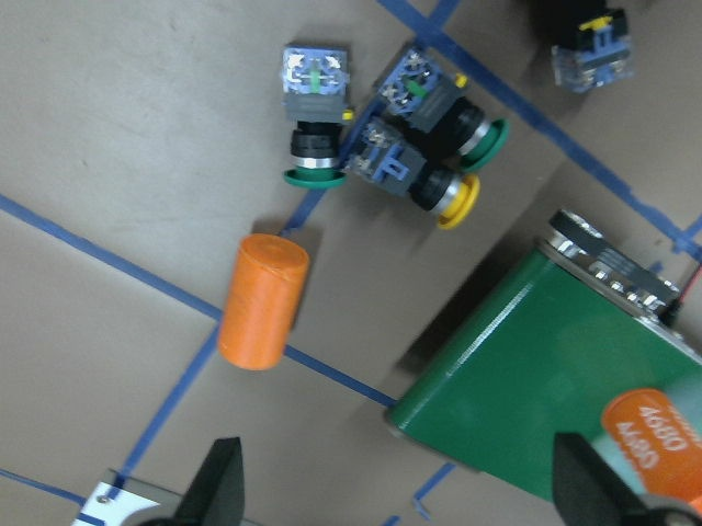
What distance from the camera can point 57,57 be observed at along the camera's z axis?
11.36 inches

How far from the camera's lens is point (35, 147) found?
0.310 meters

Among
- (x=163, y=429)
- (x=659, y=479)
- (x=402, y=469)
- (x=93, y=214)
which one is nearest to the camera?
(x=659, y=479)

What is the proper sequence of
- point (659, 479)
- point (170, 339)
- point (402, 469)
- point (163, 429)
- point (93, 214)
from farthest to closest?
1. point (402, 469)
2. point (163, 429)
3. point (170, 339)
4. point (93, 214)
5. point (659, 479)

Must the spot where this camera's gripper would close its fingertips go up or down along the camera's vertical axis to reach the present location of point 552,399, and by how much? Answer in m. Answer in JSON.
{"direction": "down", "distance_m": 0.030}

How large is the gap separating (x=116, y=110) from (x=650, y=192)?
35.1 cm

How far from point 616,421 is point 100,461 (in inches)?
15.99

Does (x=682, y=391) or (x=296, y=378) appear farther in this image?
(x=296, y=378)

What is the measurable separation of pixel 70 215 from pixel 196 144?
3.87 inches

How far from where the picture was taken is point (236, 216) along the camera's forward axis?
13.38 inches

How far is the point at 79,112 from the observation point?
0.303 m

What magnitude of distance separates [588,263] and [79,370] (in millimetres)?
368

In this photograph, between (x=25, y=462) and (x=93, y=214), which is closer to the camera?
(x=93, y=214)

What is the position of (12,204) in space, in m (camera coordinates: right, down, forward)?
(-0.219, -0.039, 0.326)

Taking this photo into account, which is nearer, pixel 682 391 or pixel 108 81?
pixel 108 81

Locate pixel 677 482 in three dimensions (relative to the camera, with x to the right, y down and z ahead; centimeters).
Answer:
(18.2, 12.3, 28.5)

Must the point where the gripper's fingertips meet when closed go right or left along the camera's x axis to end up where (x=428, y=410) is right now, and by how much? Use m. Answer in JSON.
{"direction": "right", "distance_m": 0.036}

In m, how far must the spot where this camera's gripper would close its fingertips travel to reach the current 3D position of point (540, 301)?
0.172

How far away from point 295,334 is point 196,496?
0.271 meters

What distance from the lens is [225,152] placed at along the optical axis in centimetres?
32.0

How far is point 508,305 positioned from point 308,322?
150mm

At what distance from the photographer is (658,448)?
303mm

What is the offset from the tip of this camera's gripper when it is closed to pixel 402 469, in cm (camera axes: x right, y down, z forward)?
(3.1, 12.7, 29.9)

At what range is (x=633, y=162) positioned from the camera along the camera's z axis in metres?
0.338

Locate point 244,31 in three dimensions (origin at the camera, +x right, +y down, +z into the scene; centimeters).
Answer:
(-6.2, -13.3, 28.9)

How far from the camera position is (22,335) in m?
0.371

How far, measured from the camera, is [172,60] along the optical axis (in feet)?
0.962
